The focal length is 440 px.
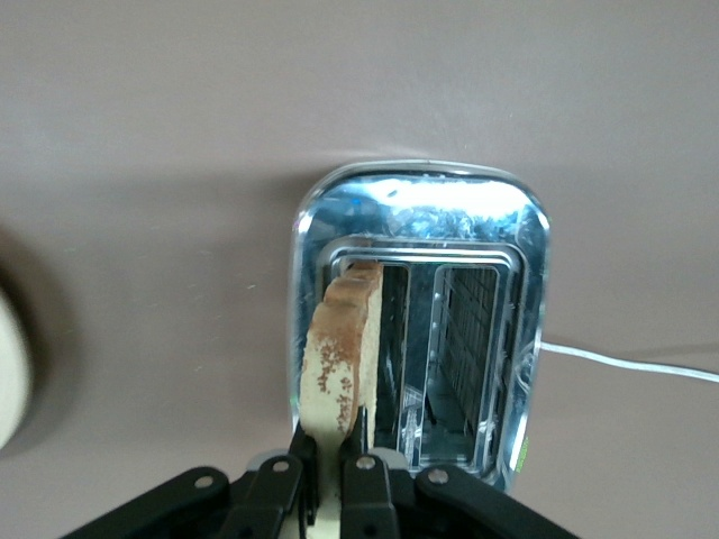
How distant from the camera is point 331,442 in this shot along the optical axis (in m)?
0.128

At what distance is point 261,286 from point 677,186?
1.367 feet

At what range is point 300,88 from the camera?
38.8cm

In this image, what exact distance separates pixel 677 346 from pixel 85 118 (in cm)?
62.9

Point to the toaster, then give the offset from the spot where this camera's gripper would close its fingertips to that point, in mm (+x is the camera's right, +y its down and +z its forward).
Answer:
(421, 219), offset (43, -88, 74)

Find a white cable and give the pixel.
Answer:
(628, 363)

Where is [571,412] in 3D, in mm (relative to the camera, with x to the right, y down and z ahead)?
(230, 156, 475)

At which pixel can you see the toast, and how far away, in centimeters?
(340,357), 12.7 centimeters

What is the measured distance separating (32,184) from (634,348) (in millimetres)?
623

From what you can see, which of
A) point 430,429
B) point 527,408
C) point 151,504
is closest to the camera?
point 151,504

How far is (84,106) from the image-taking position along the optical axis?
38.9 cm

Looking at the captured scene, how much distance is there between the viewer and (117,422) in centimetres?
47.0

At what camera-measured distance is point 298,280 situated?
9.83 inches

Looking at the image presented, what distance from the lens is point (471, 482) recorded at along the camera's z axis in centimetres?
10.8

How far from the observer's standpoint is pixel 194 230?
1.375 feet

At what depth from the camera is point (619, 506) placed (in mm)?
508

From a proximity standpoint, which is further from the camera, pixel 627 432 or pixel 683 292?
pixel 627 432

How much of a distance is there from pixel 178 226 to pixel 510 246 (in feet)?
1.033

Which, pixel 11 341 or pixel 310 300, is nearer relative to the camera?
pixel 310 300

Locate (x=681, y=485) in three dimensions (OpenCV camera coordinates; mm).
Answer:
(371, 250, 501)
